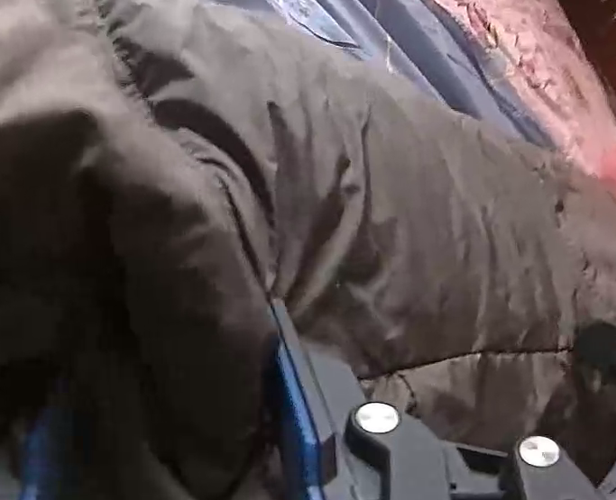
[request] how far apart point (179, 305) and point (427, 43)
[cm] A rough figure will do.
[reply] 63 centimetres.
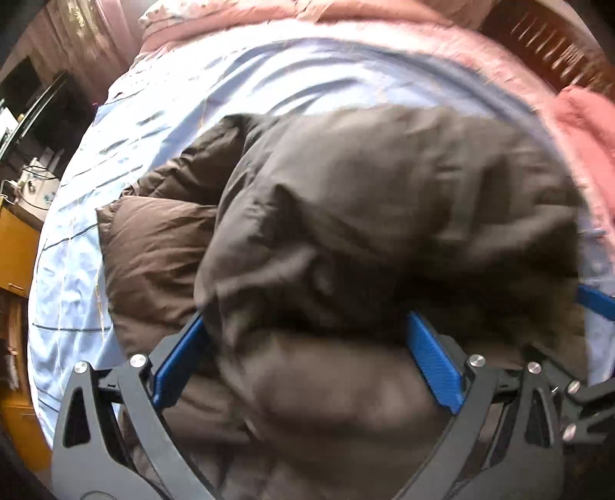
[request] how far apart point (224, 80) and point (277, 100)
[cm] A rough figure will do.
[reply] 15 centimetres.
